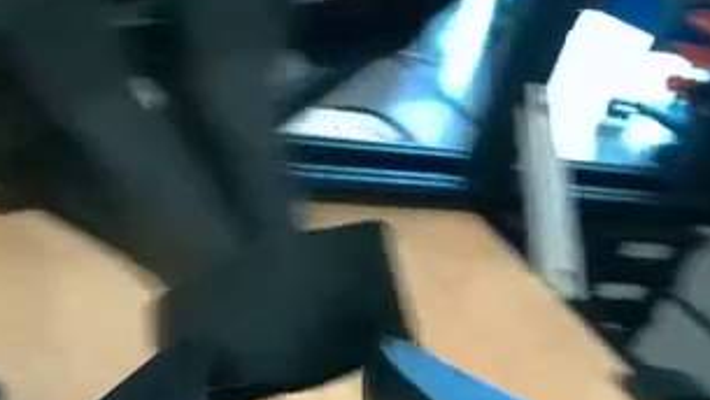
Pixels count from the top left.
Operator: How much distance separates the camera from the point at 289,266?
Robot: About 11.8 cm from the camera.
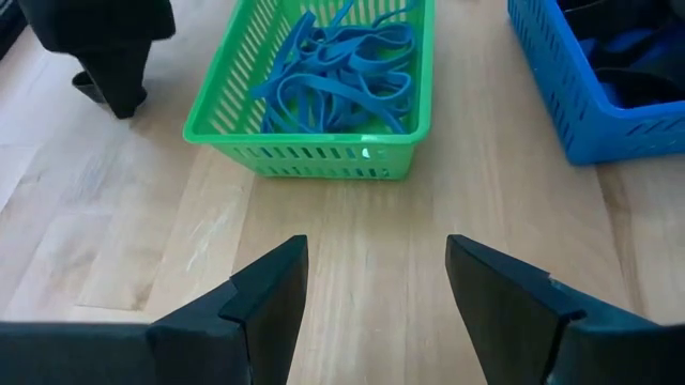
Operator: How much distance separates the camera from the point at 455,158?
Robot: About 19.3 cm from the camera.
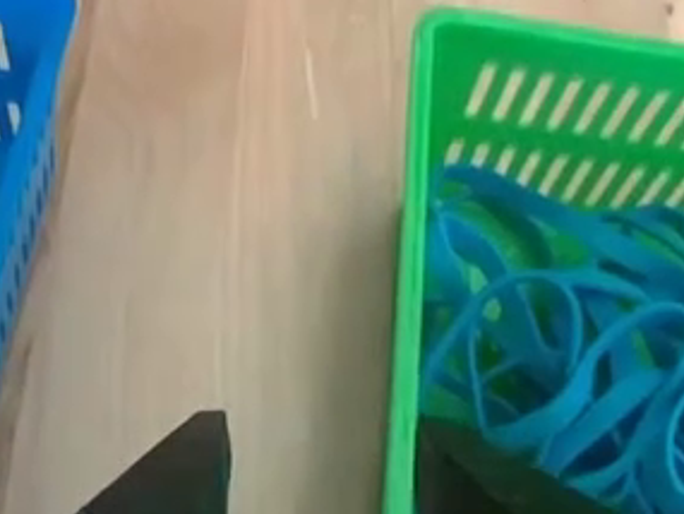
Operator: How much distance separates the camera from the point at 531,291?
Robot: About 18.1 cm from the camera.
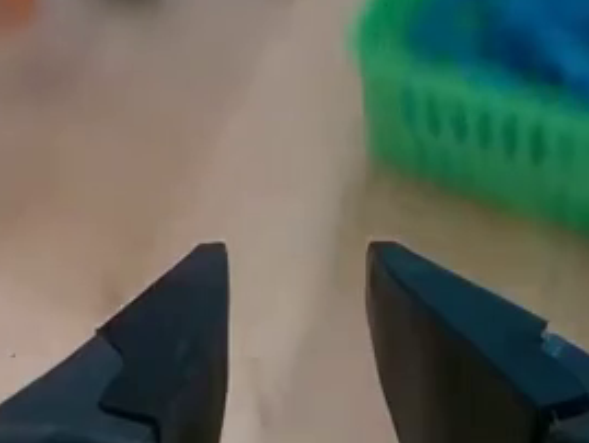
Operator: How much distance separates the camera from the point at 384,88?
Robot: About 19.5 cm from the camera.
